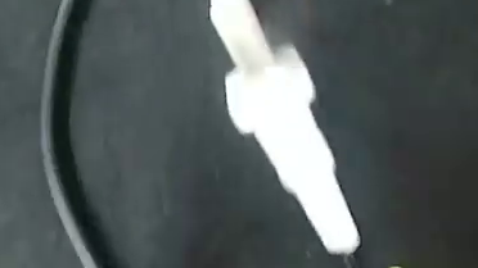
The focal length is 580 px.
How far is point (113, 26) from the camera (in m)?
0.105
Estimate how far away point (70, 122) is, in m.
0.111
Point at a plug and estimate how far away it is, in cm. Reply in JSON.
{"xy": [282, 114], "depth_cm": 10.8}
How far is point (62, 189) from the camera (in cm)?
11.3
